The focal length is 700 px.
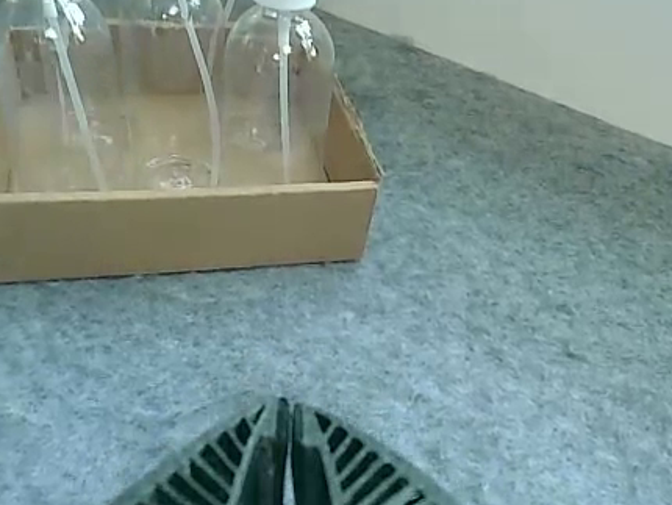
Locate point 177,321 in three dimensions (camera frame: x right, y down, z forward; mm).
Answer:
(-61, 27, 272)

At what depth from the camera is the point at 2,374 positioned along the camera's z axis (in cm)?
24.3

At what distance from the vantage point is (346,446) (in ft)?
0.362

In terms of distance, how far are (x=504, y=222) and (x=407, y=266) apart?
0.065 meters

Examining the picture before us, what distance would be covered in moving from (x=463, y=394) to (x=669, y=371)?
0.297 feet

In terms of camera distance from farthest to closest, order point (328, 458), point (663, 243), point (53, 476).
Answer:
1. point (663, 243)
2. point (53, 476)
3. point (328, 458)

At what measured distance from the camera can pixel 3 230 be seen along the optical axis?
0.842 feet

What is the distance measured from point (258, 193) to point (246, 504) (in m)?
0.178

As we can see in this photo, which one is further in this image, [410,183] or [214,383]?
[410,183]

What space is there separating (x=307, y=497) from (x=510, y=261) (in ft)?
0.759

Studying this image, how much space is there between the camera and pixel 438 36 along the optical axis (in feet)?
1.590

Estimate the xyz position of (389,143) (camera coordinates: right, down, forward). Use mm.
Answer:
(30, -61, 393)

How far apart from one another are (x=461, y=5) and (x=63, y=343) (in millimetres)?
336

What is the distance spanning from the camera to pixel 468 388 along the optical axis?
0.866 ft

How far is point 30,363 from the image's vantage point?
0.815ft

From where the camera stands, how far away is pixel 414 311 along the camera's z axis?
0.293 m

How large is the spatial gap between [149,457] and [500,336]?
0.477 ft

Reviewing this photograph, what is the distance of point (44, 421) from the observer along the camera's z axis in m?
0.231

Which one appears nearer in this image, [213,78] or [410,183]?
[213,78]

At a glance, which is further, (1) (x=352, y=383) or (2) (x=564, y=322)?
(2) (x=564, y=322)

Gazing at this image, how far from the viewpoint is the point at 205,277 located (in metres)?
0.292

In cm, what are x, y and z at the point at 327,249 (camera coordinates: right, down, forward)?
(-0.4, -0.1, 30.0)

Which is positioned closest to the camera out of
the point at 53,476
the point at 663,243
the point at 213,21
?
the point at 53,476
